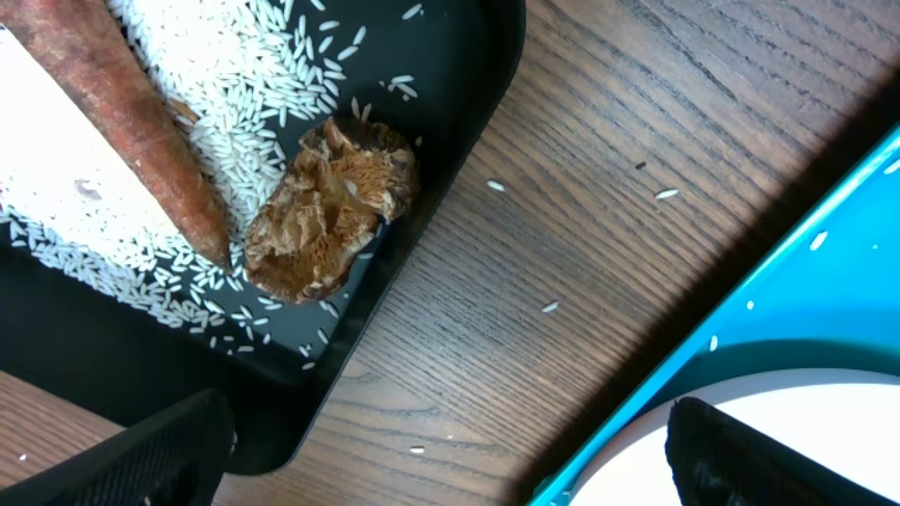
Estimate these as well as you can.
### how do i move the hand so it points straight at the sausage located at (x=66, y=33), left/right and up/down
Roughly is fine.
Left by 11 cm, then up by 7 cm

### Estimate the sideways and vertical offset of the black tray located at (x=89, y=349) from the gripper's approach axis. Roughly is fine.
Left by 14 cm, then down by 4 cm

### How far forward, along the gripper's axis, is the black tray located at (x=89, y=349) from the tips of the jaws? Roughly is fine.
7 cm

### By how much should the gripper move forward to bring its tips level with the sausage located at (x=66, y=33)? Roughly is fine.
7 cm

